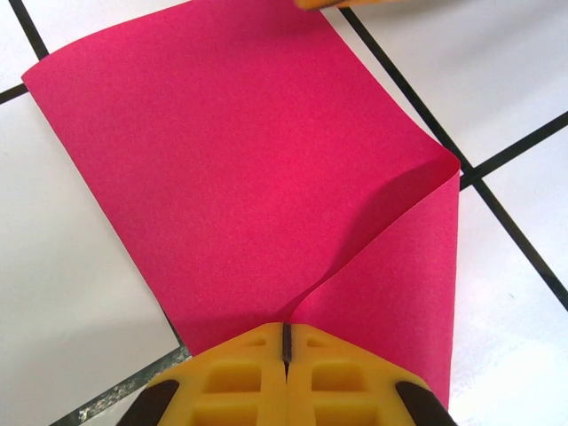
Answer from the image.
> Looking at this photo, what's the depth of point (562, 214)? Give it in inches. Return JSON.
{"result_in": 4.3}
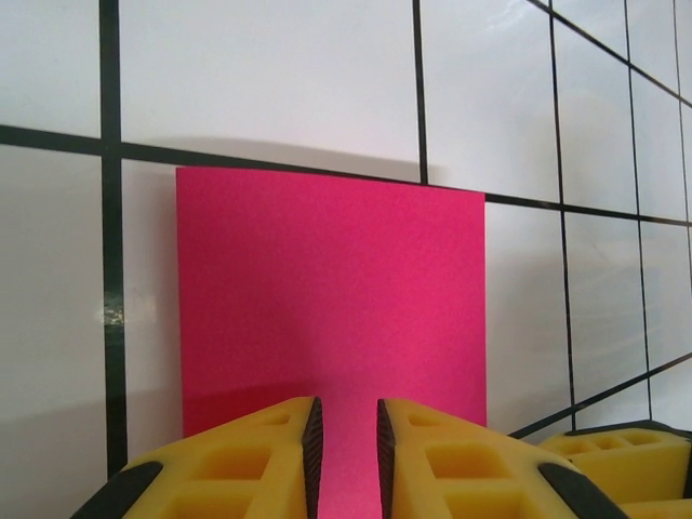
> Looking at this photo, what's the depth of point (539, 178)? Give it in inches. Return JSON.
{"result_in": 7.9}
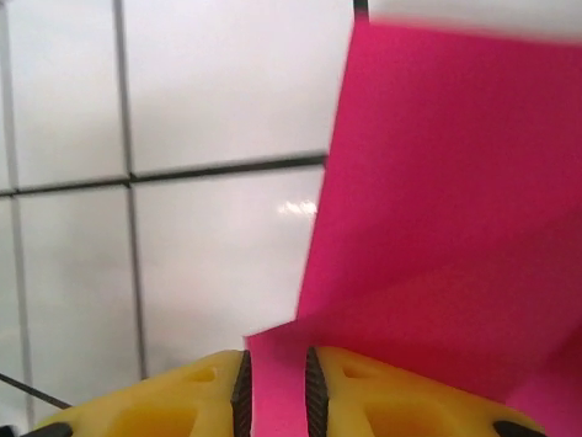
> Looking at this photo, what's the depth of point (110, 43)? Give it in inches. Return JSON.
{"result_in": 7.0}
